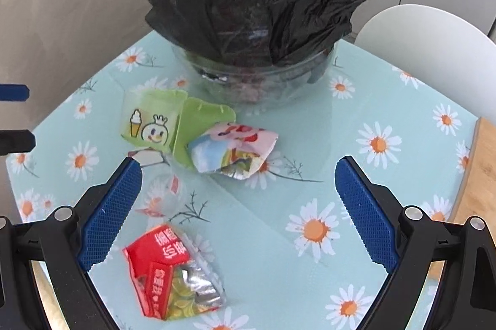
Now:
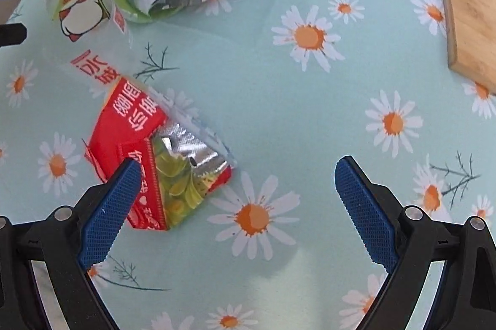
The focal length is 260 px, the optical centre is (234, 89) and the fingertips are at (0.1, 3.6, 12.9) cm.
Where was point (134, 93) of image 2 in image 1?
[172, 236]
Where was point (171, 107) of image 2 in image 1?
[196, 252]
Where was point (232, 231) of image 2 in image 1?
out of view
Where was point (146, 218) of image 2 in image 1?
[154, 310]
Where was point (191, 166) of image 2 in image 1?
[195, 296]
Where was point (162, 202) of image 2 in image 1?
[168, 304]
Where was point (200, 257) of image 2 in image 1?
out of view
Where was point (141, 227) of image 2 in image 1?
[148, 315]
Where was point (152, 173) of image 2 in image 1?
[168, 286]
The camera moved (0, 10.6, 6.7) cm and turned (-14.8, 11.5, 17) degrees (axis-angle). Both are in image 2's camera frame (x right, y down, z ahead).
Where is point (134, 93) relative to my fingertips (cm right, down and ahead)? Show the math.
Match in image 1: (172, 236)
Lens distortion: too large to triangulate
Depth by eye ≈ 18.3 cm
Right of the camera ≈ -7.4 cm
Down from the camera ≈ 0.3 cm
From the fingertips = (right, down, depth) − fingertips = (-7.4, 0.3, 18.3) − (0.1, 3.6, 12.9) = (-7.5, -3.3, 5.4) cm
Between the fingers? no
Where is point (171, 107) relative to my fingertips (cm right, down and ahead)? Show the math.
Match in image 1: (196, 252)
Lens distortion: too large to triangulate
Depth by eye ≈ 19.3 cm
Right of the camera = (x − centre x) × depth / focal length = (171 − 234) × 19.3 / 260 = -4.7 cm
Down from the camera = (y − centre y) × depth / focal length = (107 − 89) × 19.3 / 260 = 1.3 cm
From the fingertips = (right, down, depth) − fingertips = (-4.7, 1.3, 19.3) − (0.1, 3.6, 12.9) = (-4.8, -2.3, 6.4) cm
Between the fingers? no
